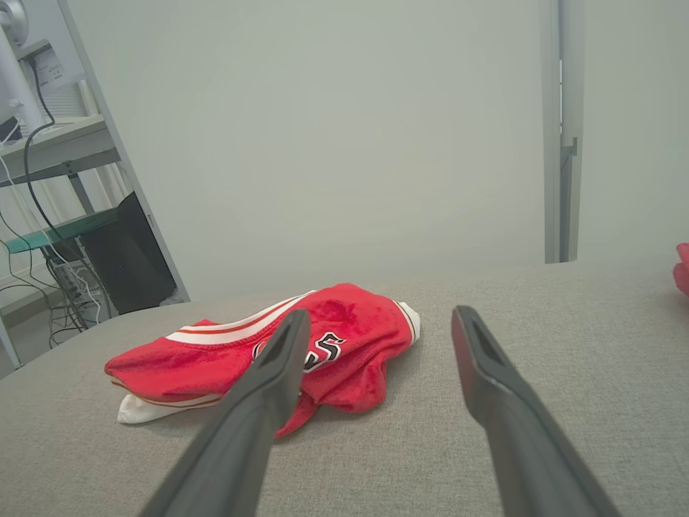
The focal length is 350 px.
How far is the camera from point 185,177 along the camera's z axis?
0.915 meters

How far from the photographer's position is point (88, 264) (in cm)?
153.6

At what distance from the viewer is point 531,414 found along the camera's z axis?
0.208 feet

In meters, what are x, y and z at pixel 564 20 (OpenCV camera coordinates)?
(0.382, -0.415, 0.605)

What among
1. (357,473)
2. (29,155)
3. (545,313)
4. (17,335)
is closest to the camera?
(357,473)

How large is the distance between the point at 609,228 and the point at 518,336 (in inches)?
21.80

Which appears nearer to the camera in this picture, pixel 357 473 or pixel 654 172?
pixel 357 473

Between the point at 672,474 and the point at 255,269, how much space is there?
2.939 feet

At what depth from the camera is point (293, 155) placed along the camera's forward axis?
82.1 centimetres

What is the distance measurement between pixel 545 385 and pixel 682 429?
8.6 cm

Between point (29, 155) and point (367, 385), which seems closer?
point (367, 385)

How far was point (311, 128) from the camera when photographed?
79.0cm

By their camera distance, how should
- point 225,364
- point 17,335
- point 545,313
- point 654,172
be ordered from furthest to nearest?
point 17,335 > point 654,172 > point 545,313 > point 225,364

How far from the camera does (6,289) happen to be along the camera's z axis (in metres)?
2.369

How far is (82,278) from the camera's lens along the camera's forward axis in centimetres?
154.8

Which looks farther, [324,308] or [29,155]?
[29,155]

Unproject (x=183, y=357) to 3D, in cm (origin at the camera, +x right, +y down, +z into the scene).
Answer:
(-14.0, 8.7, 31.5)

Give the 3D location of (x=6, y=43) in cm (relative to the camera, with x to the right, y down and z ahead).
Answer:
(-86.6, -55.2, 97.4)

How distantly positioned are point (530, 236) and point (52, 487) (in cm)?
81.7

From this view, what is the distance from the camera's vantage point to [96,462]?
304 millimetres

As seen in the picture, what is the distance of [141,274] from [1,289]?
53.90 inches

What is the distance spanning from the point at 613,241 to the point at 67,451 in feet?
3.037

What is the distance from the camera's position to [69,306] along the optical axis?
5.261ft
